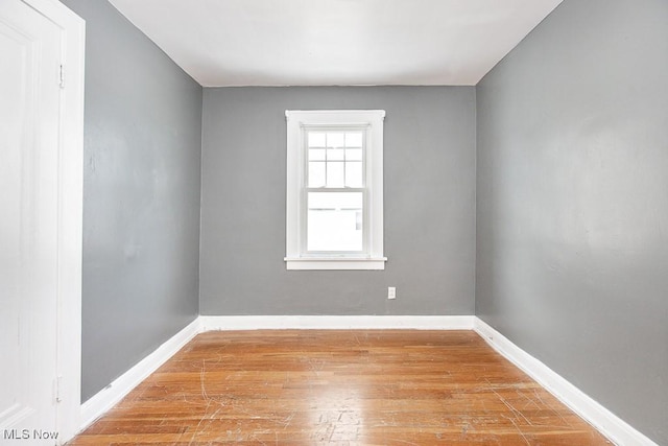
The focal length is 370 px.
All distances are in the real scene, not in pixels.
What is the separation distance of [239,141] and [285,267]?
139 centimetres

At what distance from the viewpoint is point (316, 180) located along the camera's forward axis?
12.7 ft

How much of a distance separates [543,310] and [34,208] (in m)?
3.05

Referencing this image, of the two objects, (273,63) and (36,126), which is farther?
(273,63)

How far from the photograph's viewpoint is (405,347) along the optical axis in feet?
10.8

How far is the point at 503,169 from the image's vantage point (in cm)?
320

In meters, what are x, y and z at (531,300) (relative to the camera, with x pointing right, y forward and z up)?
(1.46, 2.74, -0.57)

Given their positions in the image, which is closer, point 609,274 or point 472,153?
point 609,274

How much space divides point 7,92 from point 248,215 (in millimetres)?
2367

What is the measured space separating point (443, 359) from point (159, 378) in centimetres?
216

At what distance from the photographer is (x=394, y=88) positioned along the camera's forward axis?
3824 millimetres

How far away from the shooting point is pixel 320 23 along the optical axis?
8.50ft

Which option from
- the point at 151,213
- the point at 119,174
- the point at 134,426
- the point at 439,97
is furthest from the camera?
the point at 439,97

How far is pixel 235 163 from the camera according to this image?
3846 millimetres

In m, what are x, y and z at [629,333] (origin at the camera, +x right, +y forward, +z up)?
(1.46, 1.83, -0.54)

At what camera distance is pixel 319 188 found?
12.7 feet

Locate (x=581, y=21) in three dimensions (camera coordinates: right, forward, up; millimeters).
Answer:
(1450, 2174, 1178)

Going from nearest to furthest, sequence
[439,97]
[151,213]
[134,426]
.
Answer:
[134,426], [151,213], [439,97]

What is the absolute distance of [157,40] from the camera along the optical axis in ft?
9.28

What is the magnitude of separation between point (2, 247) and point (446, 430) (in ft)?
7.53

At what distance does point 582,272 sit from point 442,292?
1.76 metres

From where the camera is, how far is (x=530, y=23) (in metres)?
2.61

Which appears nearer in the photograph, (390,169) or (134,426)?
(134,426)
